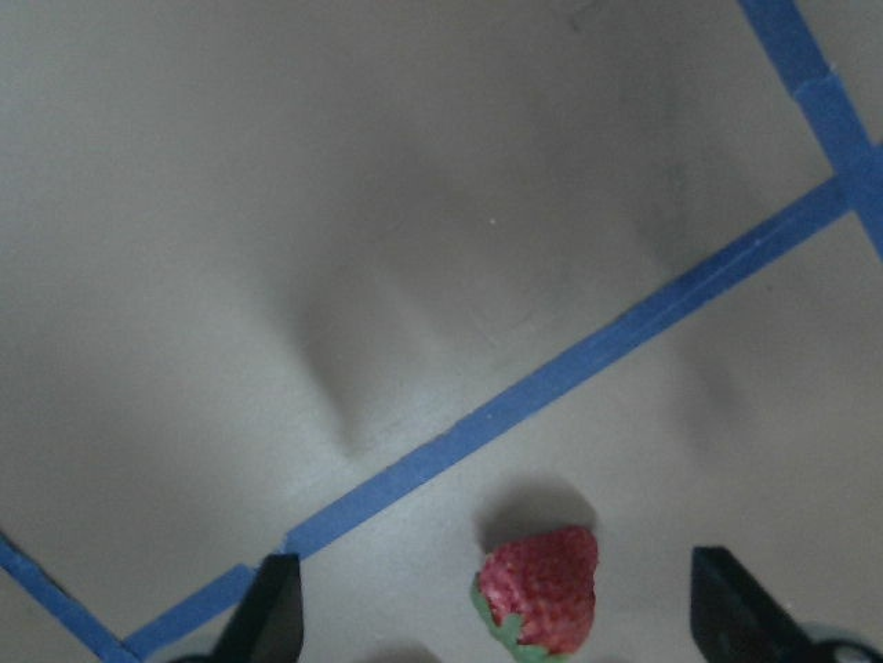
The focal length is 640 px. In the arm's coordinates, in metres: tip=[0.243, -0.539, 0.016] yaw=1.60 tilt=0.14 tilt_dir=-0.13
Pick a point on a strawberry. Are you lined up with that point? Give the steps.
Strawberry: at (534, 583)
Going straight down, the gripper lands at: (492, 564)
Gap right in the picture ≈ 0.010 m
Gap up in the picture ≈ -0.002 m
Picture right, in the arm's axes = (cos(yaw), sin(yaw)) = (cos(1.60), sin(1.60)) = (-0.029, 1.000)
Picture up, in the arm's axes = (-sin(yaw), cos(yaw)) = (-1.000, -0.029)
Move = gap right · picture right + gap up · picture up = 0.010 · (-0.029, 1.000) + (-0.002) · (-1.000, -0.029) = (0.002, 0.010) m
Target = tip + move = (0.243, -0.539) + (0.002, 0.010) = (0.245, -0.529) m
Length of the move = √(0.002² + 0.010²) = 0.010 m
Lined up (within 0.02 m)? 0.010 < 0.02, so yes
